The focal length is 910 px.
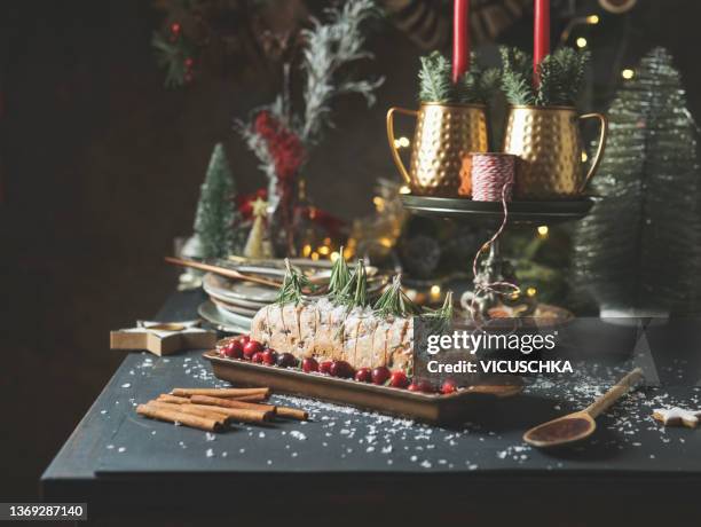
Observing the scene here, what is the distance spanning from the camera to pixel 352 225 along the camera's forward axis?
234cm

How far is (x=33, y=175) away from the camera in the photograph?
248cm

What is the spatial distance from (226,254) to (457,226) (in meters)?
0.56

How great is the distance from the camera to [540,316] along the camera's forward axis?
142 cm

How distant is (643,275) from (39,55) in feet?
5.52

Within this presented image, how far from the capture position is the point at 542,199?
49.8 inches

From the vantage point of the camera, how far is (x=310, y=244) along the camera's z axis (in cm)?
202

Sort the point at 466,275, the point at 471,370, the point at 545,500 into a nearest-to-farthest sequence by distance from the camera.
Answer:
the point at 545,500 < the point at 471,370 < the point at 466,275

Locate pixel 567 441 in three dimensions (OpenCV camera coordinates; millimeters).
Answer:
(232, 191, 972)

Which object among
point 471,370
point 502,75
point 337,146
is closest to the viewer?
point 471,370

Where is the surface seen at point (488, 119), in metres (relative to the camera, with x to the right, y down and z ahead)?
(0.20, -0.21, 1.34)

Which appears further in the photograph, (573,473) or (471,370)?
(471,370)

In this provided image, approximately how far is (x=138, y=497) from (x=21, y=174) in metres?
1.79

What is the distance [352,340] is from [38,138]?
5.37 feet

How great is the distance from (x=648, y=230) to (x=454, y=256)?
0.54 metres

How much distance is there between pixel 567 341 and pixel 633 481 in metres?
0.58

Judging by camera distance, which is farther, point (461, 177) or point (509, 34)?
point (509, 34)

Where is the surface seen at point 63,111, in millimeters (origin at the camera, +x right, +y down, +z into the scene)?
(-781, -413, 2471)

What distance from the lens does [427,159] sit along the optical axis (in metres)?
1.32

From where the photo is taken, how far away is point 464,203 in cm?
125

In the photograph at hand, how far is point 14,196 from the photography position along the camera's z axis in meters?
2.48

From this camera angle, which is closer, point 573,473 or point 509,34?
point 573,473

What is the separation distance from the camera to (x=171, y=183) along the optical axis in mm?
2504
